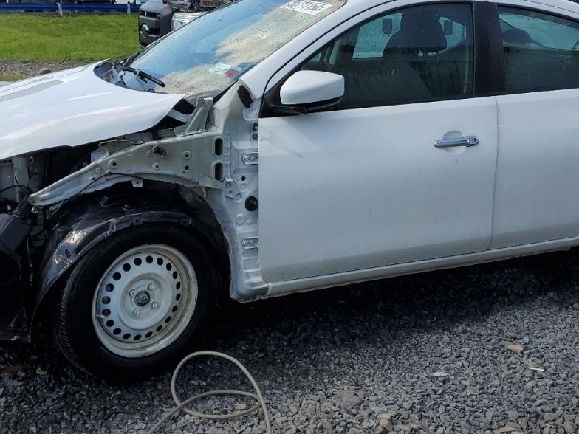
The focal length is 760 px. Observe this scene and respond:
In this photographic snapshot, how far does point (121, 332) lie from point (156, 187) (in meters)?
0.67

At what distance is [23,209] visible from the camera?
11.1 feet

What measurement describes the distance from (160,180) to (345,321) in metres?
1.36

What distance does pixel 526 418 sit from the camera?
3.27 meters

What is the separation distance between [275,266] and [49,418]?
3.81 ft

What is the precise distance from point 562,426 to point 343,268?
1220 millimetres

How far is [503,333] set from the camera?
13.3 ft

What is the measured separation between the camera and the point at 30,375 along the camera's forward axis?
11.7 feet

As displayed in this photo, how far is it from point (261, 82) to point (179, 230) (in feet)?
2.53

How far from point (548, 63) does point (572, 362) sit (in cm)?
163

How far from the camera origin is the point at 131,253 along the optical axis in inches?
132

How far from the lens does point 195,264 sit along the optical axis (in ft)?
11.4

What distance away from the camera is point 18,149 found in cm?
325

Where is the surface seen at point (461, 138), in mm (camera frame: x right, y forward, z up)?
(874, 3809, 400)

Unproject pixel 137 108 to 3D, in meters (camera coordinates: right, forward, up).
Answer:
(-0.67, 3.39, 0.48)

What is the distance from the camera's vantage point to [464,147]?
3.82 m

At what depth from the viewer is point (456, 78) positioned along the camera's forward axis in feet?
12.8

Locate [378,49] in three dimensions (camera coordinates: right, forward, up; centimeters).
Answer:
(45, 376, 84)

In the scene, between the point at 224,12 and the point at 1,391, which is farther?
the point at 224,12

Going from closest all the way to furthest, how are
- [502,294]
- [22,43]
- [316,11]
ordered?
1. [316,11]
2. [502,294]
3. [22,43]

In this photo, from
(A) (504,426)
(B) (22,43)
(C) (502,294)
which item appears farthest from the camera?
(B) (22,43)

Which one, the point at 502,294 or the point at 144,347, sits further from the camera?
the point at 502,294

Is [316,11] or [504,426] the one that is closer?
[504,426]
